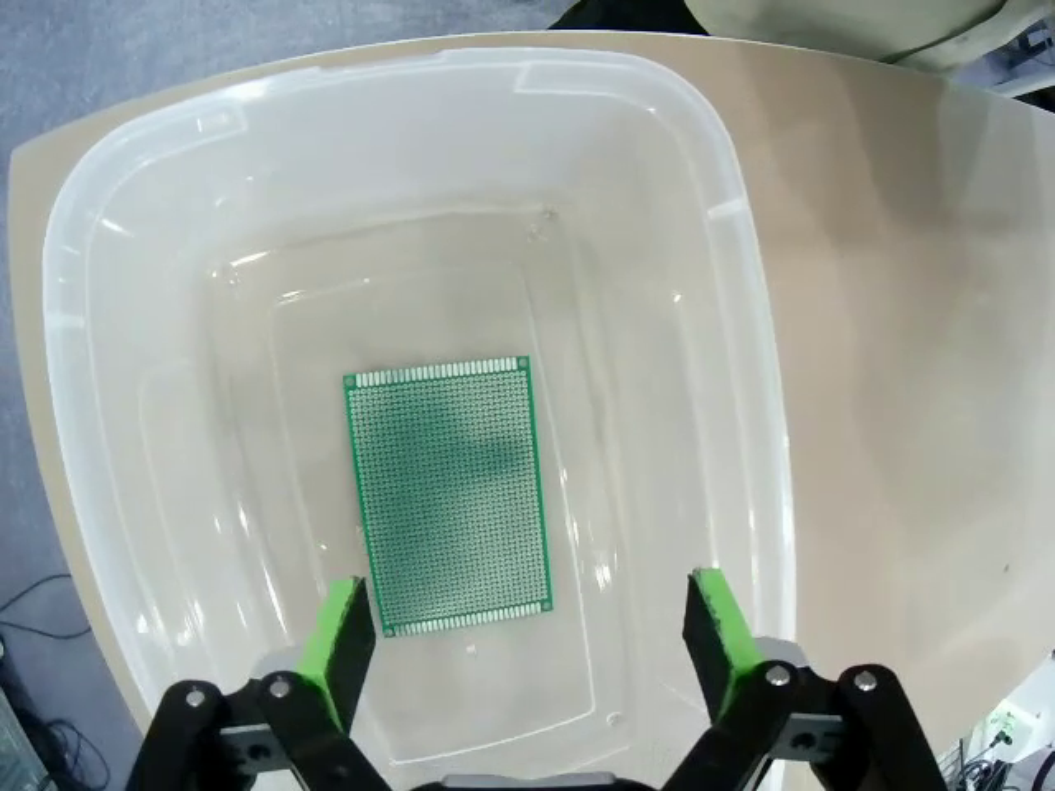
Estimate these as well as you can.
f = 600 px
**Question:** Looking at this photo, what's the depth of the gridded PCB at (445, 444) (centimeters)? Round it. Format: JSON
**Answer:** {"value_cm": 25}

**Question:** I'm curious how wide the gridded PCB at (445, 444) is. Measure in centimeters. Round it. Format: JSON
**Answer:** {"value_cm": 8}

